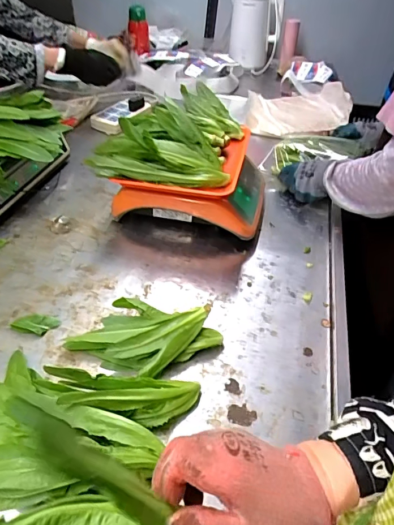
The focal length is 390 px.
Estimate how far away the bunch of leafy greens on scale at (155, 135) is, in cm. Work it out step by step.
Edge pixels: (86, 163), (242, 132)
Real size ≈ 30.8 cm
Size in pixels = √((242 − 86)² + (163 − 132)²) = 159 px
Depth = focal length × real size ÷ size in pixels = 390 × 30.8 ÷ 159 = 75.5 cm
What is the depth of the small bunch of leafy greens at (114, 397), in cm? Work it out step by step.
Edge pixels: (44, 370), (200, 387)
Real size ≈ 19.4 cm
Size in pixels = √((200 − 44)² + (387 − 370)²) = 157 px
Depth = focal length × real size ÷ size in pixels = 390 × 19.4 ÷ 157 = 48.2 cm
